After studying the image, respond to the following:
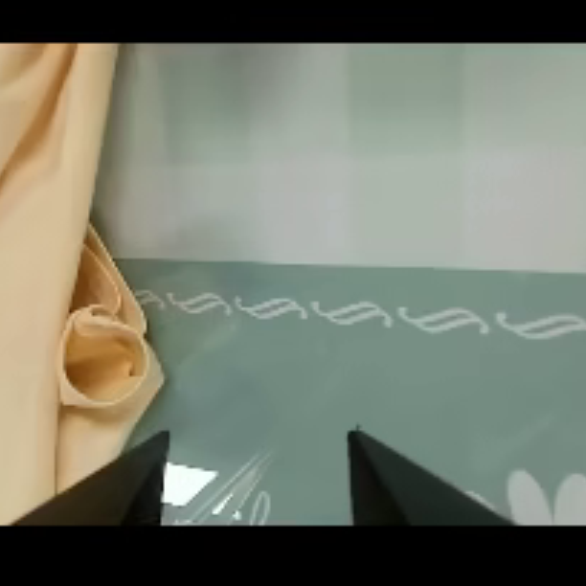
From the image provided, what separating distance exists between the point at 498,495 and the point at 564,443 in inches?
1.37

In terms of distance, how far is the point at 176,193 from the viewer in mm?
286

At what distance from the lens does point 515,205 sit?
0.763ft

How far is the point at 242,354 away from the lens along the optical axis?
297 millimetres

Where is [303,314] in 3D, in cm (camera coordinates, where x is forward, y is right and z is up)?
(27.8, 0.4, -0.9)

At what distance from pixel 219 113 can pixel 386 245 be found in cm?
8.5

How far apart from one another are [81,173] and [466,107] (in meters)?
0.16

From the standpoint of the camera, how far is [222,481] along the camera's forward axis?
32.2 centimetres

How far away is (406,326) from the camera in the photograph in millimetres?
261

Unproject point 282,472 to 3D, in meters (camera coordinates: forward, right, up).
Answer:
(0.306, -0.005, -0.084)

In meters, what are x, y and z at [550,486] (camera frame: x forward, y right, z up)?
(0.255, 0.098, -0.074)

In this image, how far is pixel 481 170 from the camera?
234 mm

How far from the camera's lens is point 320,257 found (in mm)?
267

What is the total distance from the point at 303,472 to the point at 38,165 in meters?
0.19

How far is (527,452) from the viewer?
25.5 centimetres

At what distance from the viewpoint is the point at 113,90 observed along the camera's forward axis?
0.28m

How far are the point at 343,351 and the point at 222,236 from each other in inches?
2.80

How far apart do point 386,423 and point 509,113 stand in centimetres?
12.9
